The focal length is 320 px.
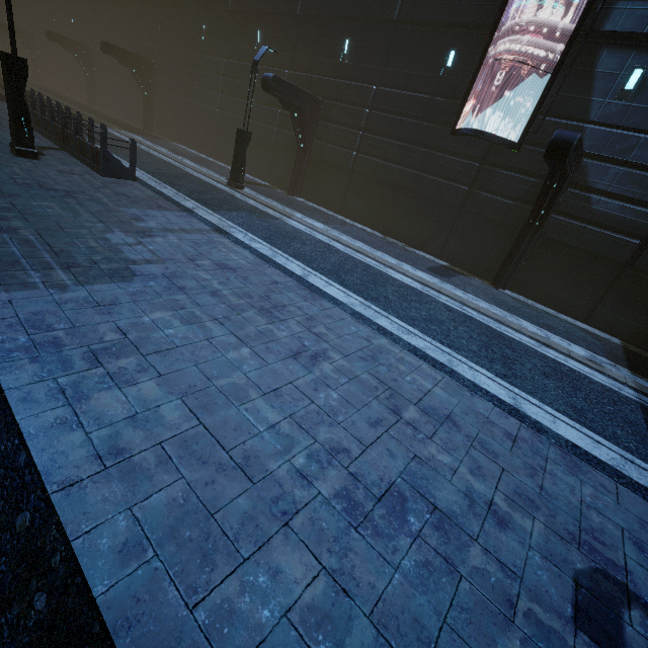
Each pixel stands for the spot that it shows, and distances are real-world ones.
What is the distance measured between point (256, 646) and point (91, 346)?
10.8 ft

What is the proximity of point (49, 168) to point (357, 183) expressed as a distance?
40.8 feet

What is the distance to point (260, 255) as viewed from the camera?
809 cm

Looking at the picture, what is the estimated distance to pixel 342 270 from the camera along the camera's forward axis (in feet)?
29.5

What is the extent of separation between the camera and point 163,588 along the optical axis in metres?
2.04

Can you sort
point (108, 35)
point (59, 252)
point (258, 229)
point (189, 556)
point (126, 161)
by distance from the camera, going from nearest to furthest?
point (189, 556) < point (59, 252) < point (258, 229) < point (126, 161) < point (108, 35)

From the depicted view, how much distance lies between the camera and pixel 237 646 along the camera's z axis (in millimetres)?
1915

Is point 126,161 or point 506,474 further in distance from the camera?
point 126,161

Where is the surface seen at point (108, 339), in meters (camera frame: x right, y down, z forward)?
(-2.57, 0.19, 3.87)

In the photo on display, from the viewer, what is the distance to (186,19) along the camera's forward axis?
22406mm

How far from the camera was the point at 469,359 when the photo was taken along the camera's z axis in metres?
6.32

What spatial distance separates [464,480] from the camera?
357cm

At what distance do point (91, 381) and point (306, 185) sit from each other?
17.7 meters

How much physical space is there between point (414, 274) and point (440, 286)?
3.07 ft

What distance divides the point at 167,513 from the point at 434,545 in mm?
2227

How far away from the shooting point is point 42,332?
366cm

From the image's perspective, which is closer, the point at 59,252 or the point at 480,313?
the point at 59,252

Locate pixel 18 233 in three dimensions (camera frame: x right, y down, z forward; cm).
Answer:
(-518, -154, 550)

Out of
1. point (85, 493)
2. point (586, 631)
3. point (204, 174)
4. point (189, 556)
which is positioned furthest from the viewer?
point (204, 174)

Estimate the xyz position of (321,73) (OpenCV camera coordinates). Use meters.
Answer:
(-0.13, -12.96, 16.75)

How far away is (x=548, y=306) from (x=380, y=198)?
8.81 metres

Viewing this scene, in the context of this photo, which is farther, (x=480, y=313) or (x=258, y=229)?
(x=258, y=229)

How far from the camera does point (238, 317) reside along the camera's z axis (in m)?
5.19
